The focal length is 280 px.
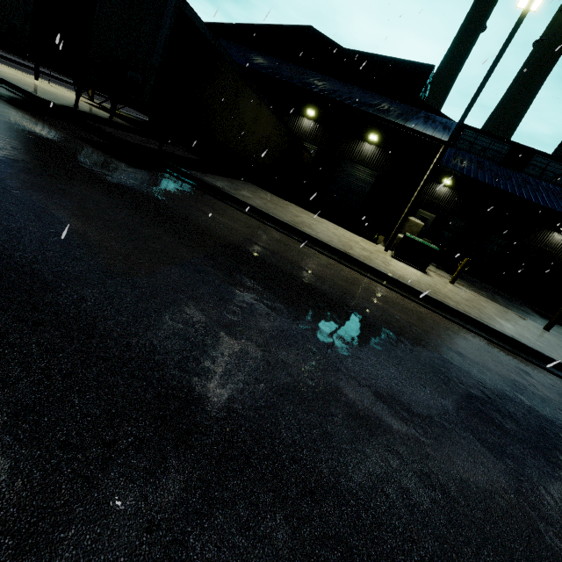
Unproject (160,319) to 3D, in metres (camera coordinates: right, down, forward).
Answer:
(-1.29, 0.41, 3.01)

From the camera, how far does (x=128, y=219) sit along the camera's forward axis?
196 inches

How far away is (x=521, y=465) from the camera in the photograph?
326 centimetres

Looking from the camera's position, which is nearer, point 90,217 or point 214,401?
point 214,401

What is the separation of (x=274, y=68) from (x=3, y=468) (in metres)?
21.6

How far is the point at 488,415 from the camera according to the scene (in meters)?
3.97

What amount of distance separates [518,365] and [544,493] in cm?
447

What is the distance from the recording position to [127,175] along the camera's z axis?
7609mm

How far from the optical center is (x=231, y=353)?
2977 mm

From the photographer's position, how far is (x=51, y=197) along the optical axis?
4.56m

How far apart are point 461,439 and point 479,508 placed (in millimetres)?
853

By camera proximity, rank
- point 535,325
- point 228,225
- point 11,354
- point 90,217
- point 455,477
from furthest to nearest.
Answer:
point 535,325 → point 228,225 → point 90,217 → point 455,477 → point 11,354

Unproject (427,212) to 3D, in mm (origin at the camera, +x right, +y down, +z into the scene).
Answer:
(12975, -6040, 24938)

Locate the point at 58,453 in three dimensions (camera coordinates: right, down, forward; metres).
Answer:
(-1.29, 1.00, 1.63)

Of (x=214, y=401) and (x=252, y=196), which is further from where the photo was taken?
(x=252, y=196)

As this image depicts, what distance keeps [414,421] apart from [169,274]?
141 inches

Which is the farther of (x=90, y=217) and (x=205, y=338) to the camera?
(x=90, y=217)

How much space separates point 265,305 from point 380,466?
2.43 meters

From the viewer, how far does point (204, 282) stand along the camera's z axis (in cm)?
409

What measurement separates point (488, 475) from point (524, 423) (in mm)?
1968

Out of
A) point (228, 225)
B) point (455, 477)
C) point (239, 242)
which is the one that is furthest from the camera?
point (228, 225)

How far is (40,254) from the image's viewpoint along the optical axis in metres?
3.17

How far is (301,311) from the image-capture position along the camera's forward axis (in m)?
4.53
